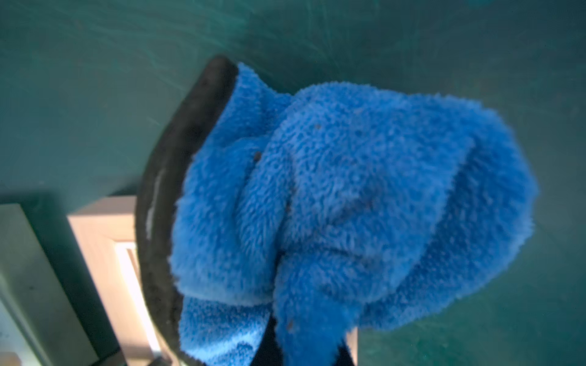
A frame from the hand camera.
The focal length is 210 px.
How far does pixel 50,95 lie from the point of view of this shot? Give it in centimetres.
11 centimetres
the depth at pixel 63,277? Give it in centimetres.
14 centimetres
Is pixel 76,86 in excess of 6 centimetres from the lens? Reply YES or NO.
YES
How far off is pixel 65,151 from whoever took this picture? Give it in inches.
5 inches
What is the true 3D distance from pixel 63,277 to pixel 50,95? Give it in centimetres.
11 centimetres
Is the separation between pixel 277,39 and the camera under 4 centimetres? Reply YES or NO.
NO
